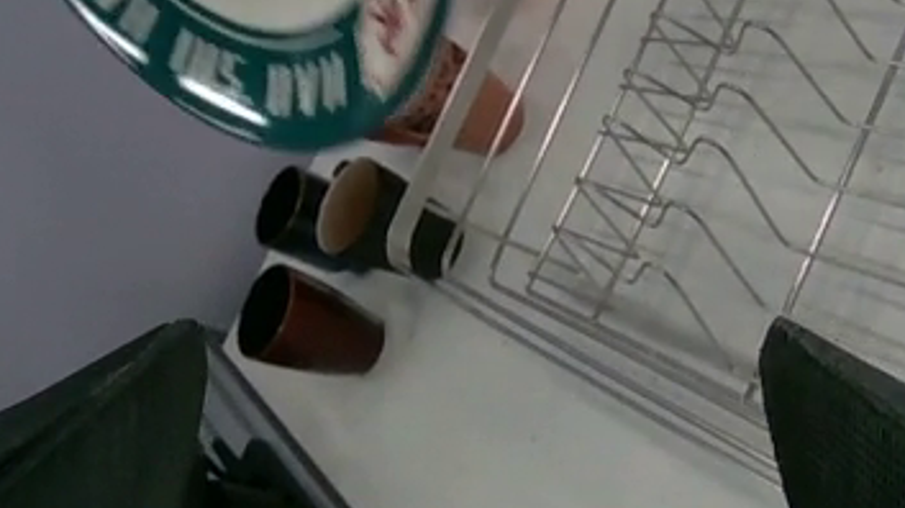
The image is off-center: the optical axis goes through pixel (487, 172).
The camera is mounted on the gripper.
With axes x forward, y left, z up, give the vector in centimeters that goes from the camera to the brown cup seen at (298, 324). (64.5, 12.0, -9.7)
